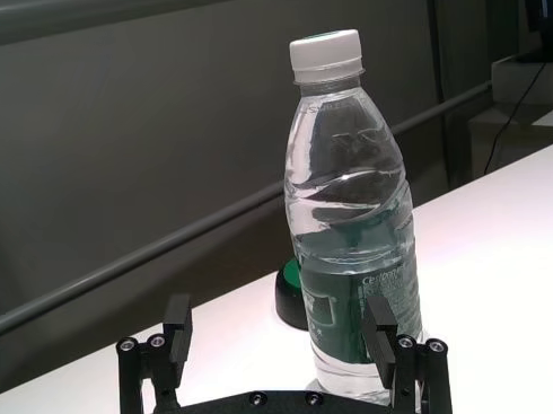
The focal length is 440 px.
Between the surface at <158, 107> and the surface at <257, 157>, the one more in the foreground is the surface at <158, 107>.
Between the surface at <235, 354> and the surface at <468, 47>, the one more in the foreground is the surface at <235, 354>.
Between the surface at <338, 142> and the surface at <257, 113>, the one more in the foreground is the surface at <338, 142>.
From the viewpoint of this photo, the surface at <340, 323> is 22.9 centimeters away.
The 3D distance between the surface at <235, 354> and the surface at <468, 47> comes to 133.8 centimeters.
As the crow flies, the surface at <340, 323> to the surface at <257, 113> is 79.2 centimeters.
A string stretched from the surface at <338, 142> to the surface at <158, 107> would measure 70.0 centimeters.
